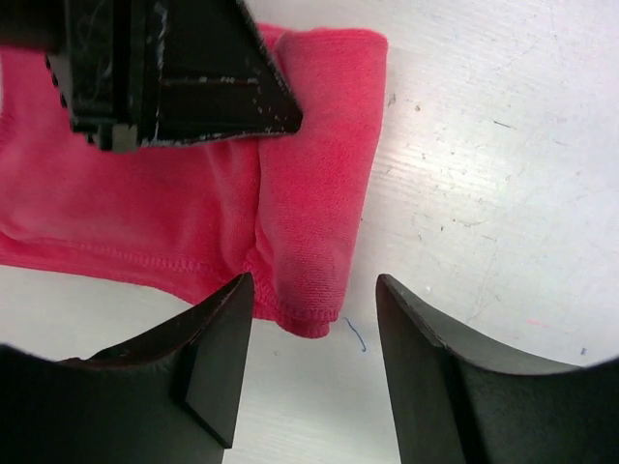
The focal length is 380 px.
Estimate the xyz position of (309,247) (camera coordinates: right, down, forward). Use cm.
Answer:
(-0.4, 0.5, 17.5)

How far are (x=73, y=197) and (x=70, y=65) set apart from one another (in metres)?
0.122

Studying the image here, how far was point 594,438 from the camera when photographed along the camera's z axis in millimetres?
38

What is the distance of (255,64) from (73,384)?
138 millimetres

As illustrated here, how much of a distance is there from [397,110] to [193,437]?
18.6 cm

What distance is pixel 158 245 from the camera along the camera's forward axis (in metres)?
0.203

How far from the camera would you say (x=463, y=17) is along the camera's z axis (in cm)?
20.4

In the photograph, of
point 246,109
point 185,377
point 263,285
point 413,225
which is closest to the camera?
point 185,377

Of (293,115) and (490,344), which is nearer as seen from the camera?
(490,344)

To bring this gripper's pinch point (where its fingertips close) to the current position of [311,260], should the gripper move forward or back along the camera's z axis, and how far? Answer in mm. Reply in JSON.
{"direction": "forward", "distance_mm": 26}

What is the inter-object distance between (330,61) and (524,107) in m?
0.117

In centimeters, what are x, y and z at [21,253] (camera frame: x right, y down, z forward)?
(-16.3, 0.9, 20.7)

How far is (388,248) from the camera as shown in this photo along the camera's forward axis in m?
0.218

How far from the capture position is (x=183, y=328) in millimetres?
91

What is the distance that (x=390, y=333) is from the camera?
0.406 ft

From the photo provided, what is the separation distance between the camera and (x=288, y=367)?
0.742 feet

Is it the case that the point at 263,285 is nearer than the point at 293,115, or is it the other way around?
the point at 293,115

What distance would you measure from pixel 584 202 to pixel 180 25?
0.222m

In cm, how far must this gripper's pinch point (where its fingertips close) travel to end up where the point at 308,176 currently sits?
5.4

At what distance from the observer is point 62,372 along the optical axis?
0.042m

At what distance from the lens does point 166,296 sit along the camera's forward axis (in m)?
0.223

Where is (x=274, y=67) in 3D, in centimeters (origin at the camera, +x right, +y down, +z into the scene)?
(-1.8, -7.1, 15.7)

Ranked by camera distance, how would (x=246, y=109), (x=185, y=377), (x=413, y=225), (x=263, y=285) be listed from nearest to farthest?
(x=185, y=377) → (x=246, y=109) → (x=263, y=285) → (x=413, y=225)

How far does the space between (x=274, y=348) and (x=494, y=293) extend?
0.133m

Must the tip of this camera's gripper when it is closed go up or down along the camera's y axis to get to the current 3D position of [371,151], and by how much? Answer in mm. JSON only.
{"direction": "up", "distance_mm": 60}

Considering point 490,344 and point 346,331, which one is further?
point 346,331

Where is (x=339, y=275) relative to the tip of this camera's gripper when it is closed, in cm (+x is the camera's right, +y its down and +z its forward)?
(1.2, 0.0, 3.0)
